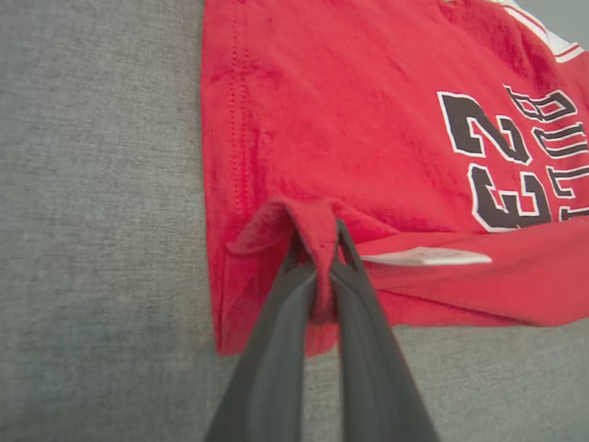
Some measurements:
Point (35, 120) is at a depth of 10.0 centimetres.
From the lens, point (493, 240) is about 15.3 centimetres away.
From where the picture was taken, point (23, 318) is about 8.8 centimetres away.
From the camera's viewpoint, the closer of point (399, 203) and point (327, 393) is point (327, 393).
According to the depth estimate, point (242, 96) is 12.9 centimetres from the camera.
